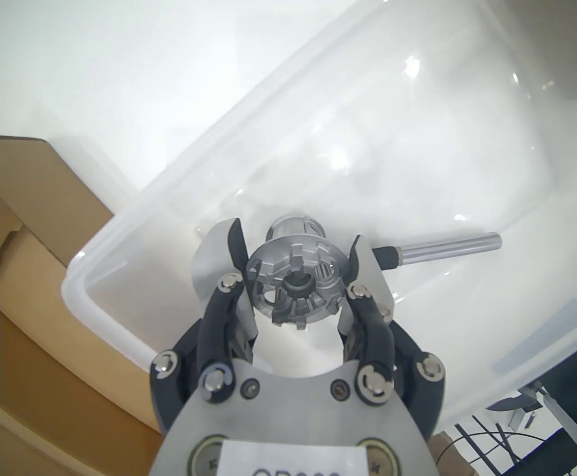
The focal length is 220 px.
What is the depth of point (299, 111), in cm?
14.7
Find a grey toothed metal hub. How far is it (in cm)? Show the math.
Location: (297, 272)
Opposite edges: (271, 318), (325, 236)
Apparent size = √((325 − 271)² + (318 − 236)²) = 98 px
Actual size ≈ 5.4 cm
Distance from the camera = focal length × actual size ÷ apparent size = 220 × 5.4 ÷ 98 = 12.1 cm
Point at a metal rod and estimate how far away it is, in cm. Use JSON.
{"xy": [487, 242], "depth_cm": 17.3}
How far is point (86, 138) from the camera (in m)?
0.149
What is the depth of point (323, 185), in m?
0.164
